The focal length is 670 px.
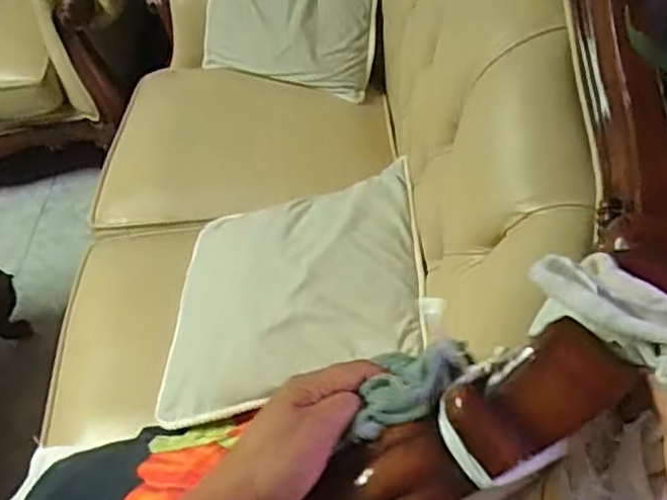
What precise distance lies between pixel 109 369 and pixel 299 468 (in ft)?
2.824

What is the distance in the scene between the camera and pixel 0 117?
2051mm

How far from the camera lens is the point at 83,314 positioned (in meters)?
1.271

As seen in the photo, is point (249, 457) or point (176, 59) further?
point (176, 59)

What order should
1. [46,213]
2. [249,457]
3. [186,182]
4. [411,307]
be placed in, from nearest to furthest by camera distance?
[249,457], [411,307], [186,182], [46,213]

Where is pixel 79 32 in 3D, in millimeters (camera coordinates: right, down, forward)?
(-704, -603, 1916)

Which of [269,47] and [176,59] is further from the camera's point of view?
[176,59]

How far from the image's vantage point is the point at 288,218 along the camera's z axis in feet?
3.863

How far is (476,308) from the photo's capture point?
28.59 inches

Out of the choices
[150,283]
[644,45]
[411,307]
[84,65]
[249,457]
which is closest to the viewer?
[249,457]

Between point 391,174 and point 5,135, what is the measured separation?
1.416 m

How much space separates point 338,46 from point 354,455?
1.297 m

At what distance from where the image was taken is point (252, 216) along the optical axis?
1.231 metres

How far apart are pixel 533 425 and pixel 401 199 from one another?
2.521 feet

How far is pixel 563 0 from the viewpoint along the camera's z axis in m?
0.755

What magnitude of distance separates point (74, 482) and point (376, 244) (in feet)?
1.775

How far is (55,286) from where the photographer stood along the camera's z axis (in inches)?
75.16

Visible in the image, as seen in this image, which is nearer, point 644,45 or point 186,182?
point 644,45

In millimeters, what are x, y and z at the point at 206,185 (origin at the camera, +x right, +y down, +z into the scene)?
(-276, -141, 1491)

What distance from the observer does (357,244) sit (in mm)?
1083

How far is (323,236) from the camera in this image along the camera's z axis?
1.111 m

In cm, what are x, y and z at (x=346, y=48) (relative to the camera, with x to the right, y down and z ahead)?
(3.1, -46.7, 155.3)

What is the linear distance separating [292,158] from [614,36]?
92.4 centimetres
